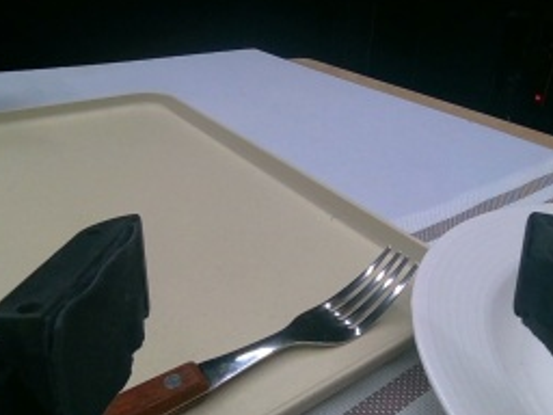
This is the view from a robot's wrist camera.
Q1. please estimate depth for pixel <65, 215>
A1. 278 millimetres

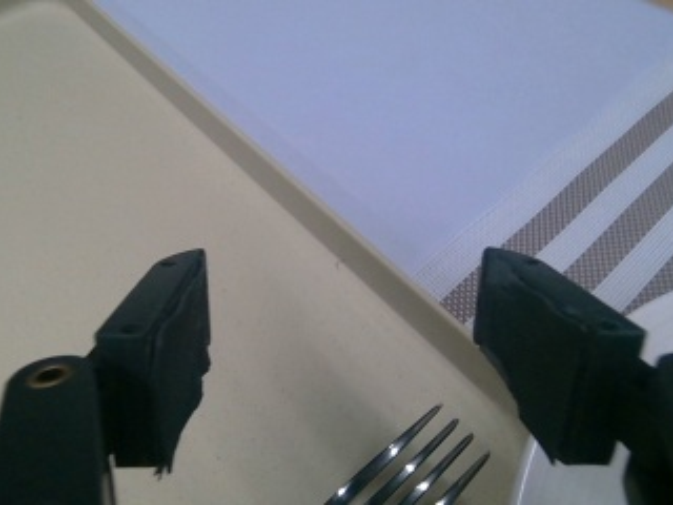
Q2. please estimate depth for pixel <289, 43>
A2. 252 millimetres

